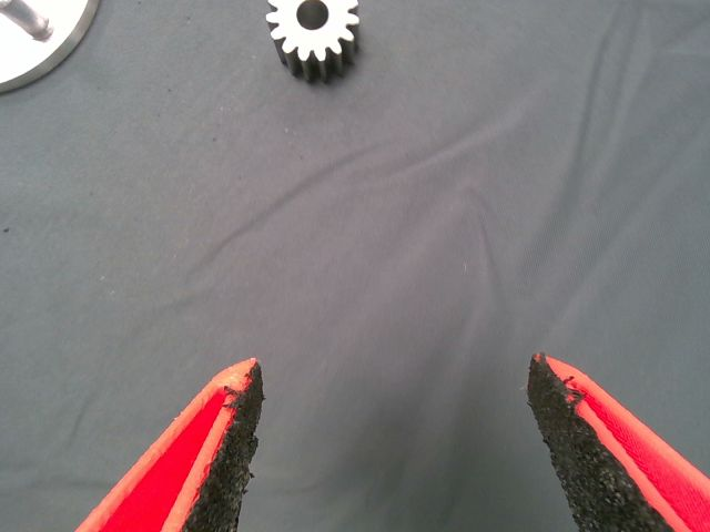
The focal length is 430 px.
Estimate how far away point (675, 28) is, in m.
0.228
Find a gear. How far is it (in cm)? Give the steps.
Location: (314, 32)
Endpoints: (274, 40), (356, 40)
Apparent span = 356 - 274 = 82 px
Real span ≈ 3.9 cm
Depth = focal length · real span / apparent span = 430 · 3.9 / 82 = 20.5 cm
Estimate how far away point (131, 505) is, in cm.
6.0
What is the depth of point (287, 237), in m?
0.220
